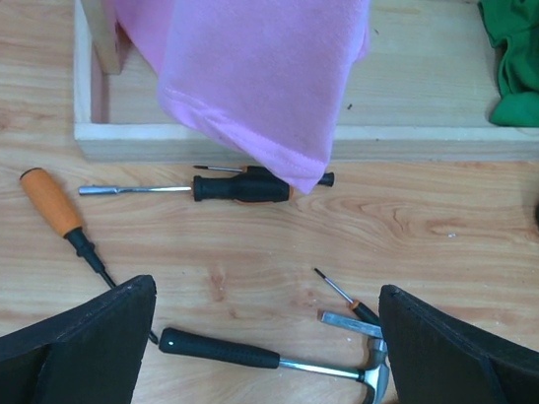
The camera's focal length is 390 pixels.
- left/right shift for the black-handled screwdriver at (232, 187) (cm; positive means left): 3.6
- left/right shift for the hammer at (261, 358) (cm; positive means left): 0.5
- left/right shift for the orange-handled screwdriver at (55, 206) (cm; positive means left): 18.4
- left/right shift for the pink shirt at (250, 70) (cm; use signs: + is left): 0.8
- the orange-handled screwdriver at (55, 206) depth along approach from the fingertips (cm): 14.6
- tool tip to the pink shirt at (250, 70) along axis (cm): 7.6
- fingers to the hammer at (261, 358) forward along the tool axis (cm): 5.7
